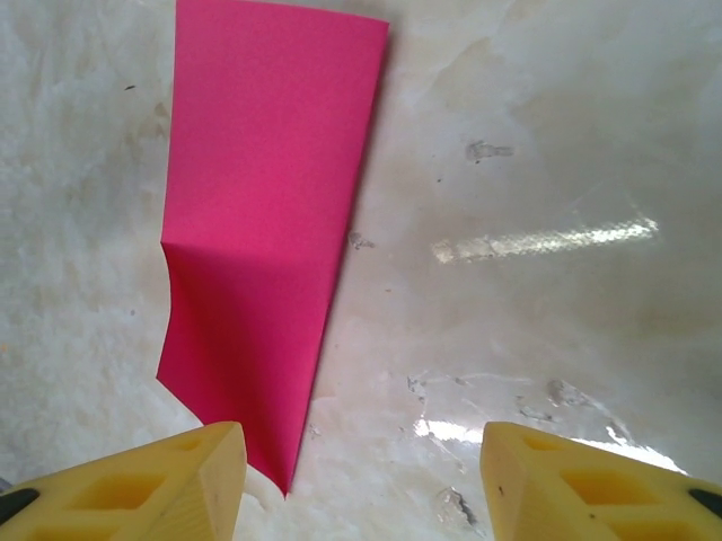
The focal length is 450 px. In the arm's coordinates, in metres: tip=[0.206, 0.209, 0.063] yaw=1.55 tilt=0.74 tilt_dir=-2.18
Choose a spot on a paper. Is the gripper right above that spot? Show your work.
Paper: pixel (274, 87)
Where the gripper would land: (469, 379)
Error right in the image ≈ -0.074 m
Error up in the image ≈ 0.102 m
Image right, in the arm's axes = (cos(yaw), sin(yaw)) = (cos(1.55), sin(1.55)) = (0.021, 1.000)
Image up, in the arm's axes = (-sin(yaw), cos(yaw)) = (-1.000, 0.021)
Move = error right * image right + error up * image up = -0.074 * (0.021, 1.000) + 0.102 * (-1.000, 0.021) = (-0.104, -0.072) m
Target = tip + move = (0.206, 0.209) + (-0.104, -0.072) = (0.102, 0.137) m
Length of the move = sqrt((-0.104)^2 + (-0.072)^2) = 0.126 m
Lined up (within 0.02 m)? 0.126 >= 0.02, so no
